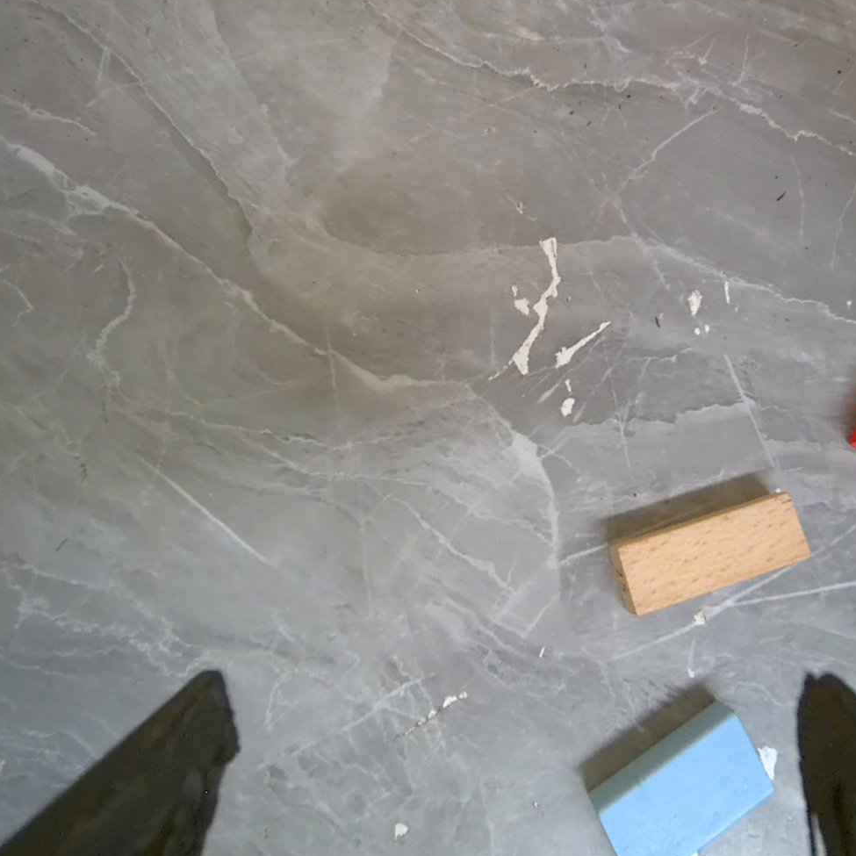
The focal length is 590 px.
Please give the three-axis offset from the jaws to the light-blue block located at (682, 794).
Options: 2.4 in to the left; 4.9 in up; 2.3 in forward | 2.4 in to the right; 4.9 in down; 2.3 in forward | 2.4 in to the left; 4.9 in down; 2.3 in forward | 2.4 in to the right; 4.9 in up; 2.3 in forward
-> 2.4 in to the right; 4.9 in down; 2.3 in forward
